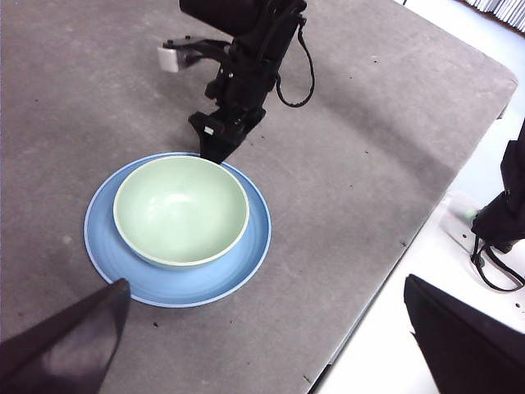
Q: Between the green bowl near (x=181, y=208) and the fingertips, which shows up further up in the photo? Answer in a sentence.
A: The green bowl near (x=181, y=208) is further up in the photo.
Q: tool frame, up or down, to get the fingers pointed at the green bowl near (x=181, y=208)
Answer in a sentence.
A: For pointing at the green bowl near (x=181, y=208), the required vertical shift in gripper coordinates is down.
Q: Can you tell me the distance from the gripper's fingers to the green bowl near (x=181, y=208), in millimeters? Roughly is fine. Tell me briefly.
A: 339mm.
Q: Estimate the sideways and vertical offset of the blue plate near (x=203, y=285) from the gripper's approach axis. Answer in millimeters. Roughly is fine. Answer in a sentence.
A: It's 70mm left and 153mm down in the gripper's frame.
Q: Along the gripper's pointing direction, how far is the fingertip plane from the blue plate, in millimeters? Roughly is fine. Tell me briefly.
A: Something like 231mm.
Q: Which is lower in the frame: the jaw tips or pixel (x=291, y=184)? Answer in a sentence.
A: The jaw tips are lower in the frame.
